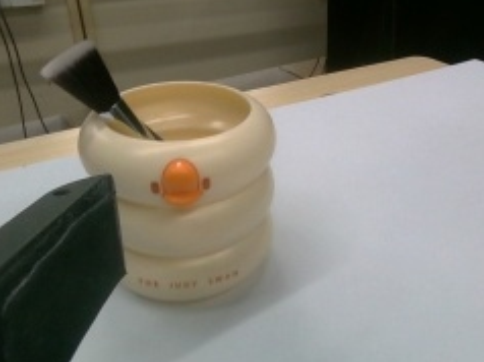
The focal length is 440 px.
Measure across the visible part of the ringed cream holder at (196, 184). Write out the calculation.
Real span ≈ 12.6 cm
Edges: (175, 82), (175, 299)
Span in the image = 299 - 82 = 217 px
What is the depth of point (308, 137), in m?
0.421
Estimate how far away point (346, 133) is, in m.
0.433
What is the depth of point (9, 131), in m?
1.328
